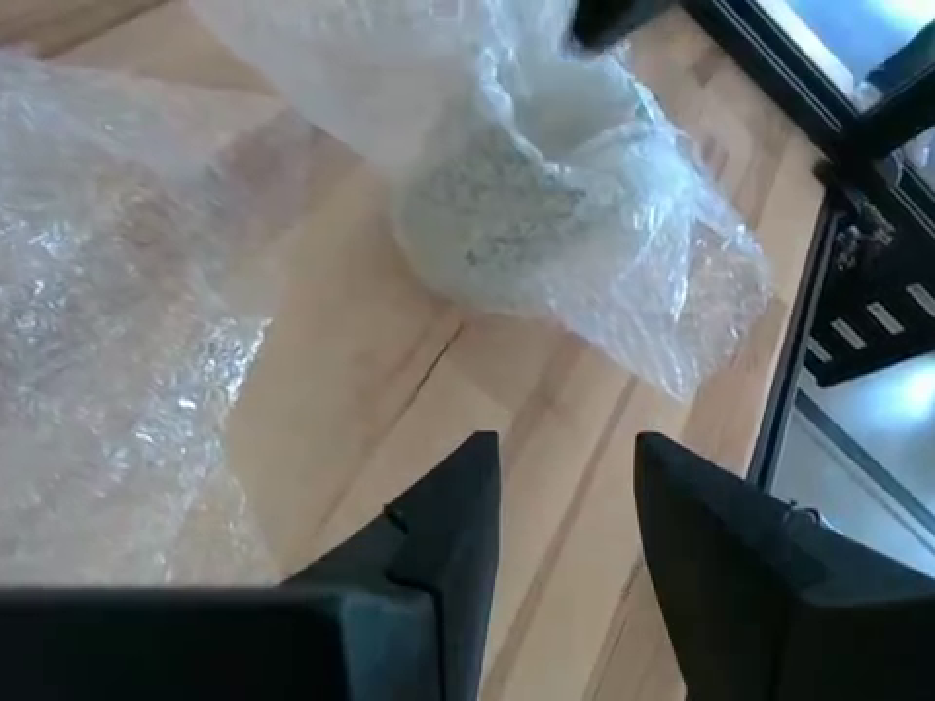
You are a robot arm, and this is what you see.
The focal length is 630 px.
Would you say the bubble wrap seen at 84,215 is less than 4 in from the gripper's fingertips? No.
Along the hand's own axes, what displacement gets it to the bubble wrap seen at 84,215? Left 6.8 in, up 1.0 in, forward 5.6 in.
